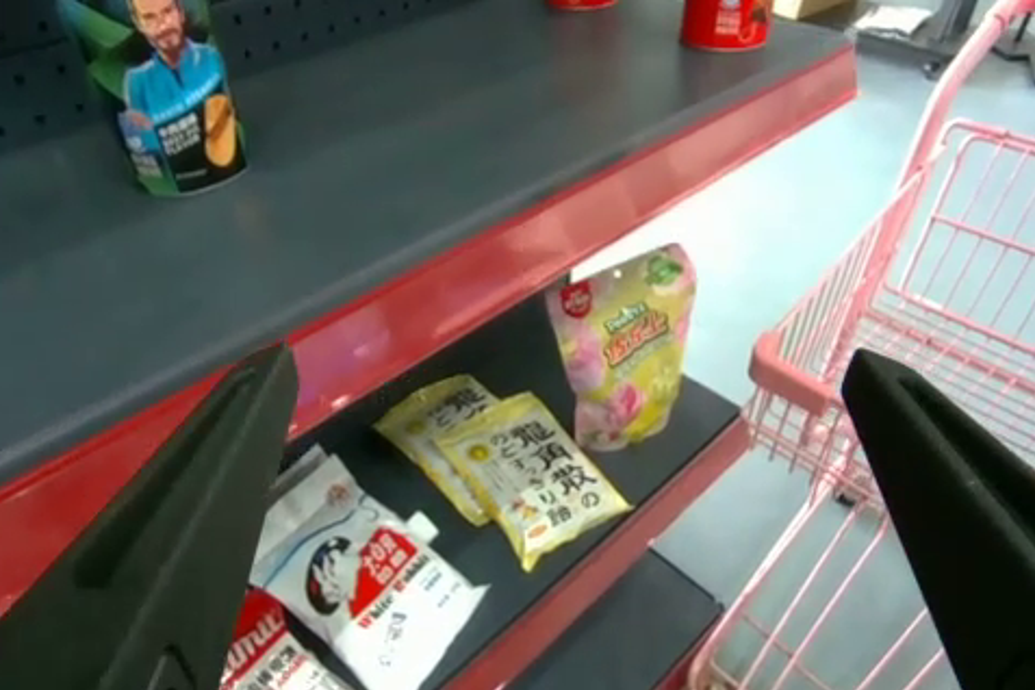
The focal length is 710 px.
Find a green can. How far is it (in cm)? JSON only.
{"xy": [155, 61], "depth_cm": 34.5}
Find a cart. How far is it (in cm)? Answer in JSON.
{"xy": [1007, 302], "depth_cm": 171.2}
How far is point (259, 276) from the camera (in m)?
0.328
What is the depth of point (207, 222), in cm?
37.0
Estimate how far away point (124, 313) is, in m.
0.317
